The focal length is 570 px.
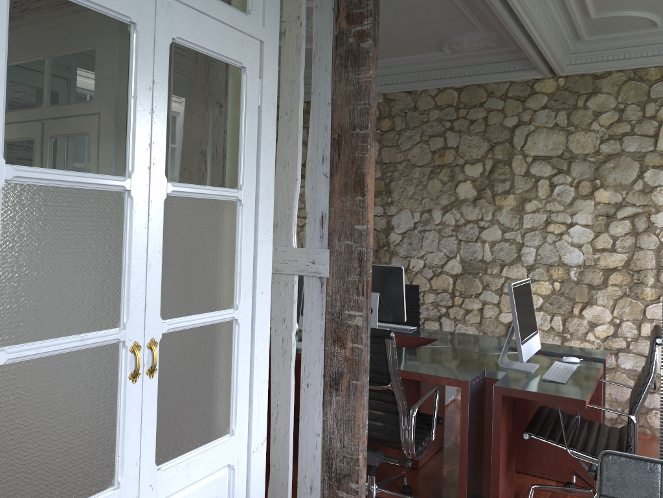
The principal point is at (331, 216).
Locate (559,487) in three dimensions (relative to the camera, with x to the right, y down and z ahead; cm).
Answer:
(120, 143, 302)

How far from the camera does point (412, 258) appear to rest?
530 centimetres

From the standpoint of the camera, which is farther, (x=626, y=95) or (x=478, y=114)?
(x=478, y=114)

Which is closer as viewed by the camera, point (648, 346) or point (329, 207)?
point (329, 207)

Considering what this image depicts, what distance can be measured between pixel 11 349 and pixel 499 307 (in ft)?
13.7

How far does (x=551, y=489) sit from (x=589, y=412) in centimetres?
56

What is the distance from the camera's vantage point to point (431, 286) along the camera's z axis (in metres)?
5.22

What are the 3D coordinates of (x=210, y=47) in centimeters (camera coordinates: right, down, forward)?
(-41, -57, 192)

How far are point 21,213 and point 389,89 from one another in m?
4.41

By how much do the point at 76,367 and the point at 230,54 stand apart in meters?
1.14

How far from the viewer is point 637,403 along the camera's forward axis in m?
2.68

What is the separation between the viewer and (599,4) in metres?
3.77

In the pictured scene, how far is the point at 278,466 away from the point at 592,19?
3567 mm

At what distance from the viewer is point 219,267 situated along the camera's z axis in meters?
2.01

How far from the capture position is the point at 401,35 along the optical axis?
449 cm

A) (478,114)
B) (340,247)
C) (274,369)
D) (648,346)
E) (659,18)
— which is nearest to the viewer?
(340,247)

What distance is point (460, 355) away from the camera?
3.47m

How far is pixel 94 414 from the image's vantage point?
158 cm

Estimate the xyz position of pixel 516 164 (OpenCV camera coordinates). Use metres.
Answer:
(1.57, -0.44, 4.86)

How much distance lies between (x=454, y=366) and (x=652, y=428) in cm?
219

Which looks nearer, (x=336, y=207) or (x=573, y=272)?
(x=336, y=207)

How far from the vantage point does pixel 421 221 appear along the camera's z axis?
5.27 m

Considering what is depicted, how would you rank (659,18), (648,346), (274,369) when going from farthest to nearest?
1. (648,346)
2. (659,18)
3. (274,369)
